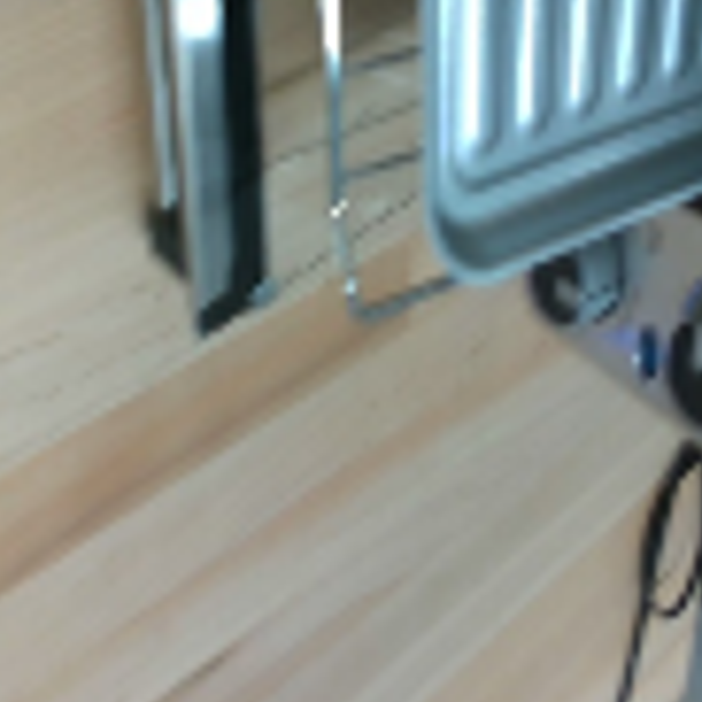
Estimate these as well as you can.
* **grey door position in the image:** grey door not visible
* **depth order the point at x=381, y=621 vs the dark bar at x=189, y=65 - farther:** the point at x=381, y=621
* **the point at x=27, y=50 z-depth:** 11.0 in
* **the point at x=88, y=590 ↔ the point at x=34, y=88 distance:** 5.7 in
